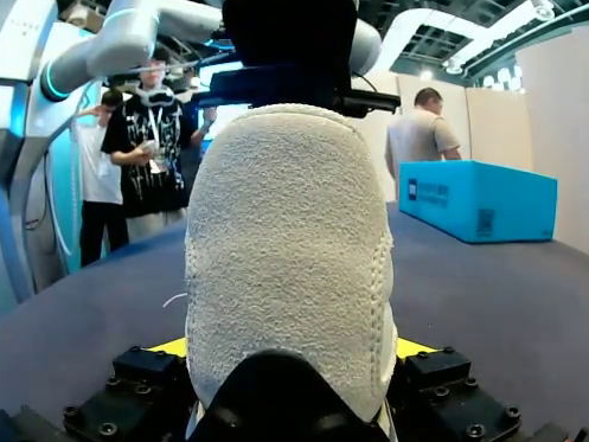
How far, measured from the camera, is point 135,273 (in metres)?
0.28

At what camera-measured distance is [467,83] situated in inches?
150.84

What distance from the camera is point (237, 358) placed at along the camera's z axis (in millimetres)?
59

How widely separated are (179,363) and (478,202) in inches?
17.58

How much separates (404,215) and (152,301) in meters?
0.60

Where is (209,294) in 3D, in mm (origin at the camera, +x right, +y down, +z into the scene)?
(-24, 20, 66)

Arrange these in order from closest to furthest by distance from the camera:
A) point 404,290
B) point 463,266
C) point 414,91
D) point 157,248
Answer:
point 404,290 → point 463,266 → point 157,248 → point 414,91

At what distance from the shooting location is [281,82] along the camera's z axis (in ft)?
0.43

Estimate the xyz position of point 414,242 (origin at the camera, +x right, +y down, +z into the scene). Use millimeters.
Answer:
(197, 32, 378)

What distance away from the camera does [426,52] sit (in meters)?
3.70

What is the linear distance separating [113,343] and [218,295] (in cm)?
15.6

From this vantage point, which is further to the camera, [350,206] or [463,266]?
[463,266]

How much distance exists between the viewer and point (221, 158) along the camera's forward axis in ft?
0.24

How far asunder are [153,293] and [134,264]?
0.12m

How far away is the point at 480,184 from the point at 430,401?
0.41 m

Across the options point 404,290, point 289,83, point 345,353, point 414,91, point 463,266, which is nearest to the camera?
point 345,353

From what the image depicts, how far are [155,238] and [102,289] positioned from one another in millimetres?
246

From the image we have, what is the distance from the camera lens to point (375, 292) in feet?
0.21

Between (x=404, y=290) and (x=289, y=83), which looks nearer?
(x=289, y=83)

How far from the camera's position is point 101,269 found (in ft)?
0.95

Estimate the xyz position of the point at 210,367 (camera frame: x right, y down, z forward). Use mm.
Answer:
(-25, 42, 61)

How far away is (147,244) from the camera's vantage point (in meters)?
0.42

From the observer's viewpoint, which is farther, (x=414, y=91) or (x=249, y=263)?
(x=414, y=91)
